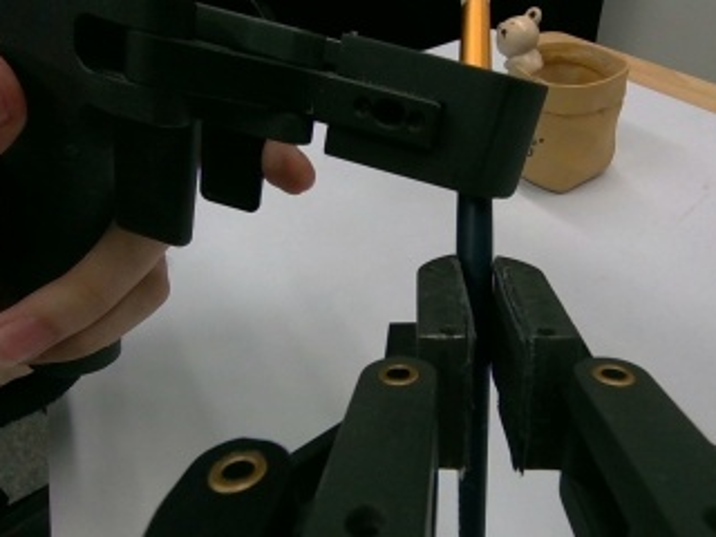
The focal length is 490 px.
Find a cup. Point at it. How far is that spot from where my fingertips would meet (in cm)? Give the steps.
Where the fingertips would meet: pixel (471, 296), depth ≈ 11.2 cm
Cup: pixel (573, 106), depth ≈ 29.1 cm
Ahead = object depth - fingertip depth = 29.1 - 11.2 = 17.9 cm
Right of the fingertips ≈ 7.6 cm
Down from the fingertips ≈ -10.4 cm
Straight-line distance = √(ahead² + right² + down²) = √(17.9² + 7.6² + (-10.4)²) = 22.1 cm
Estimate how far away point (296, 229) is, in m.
0.327
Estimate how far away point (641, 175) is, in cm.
34.5
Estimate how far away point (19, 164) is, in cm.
11.2
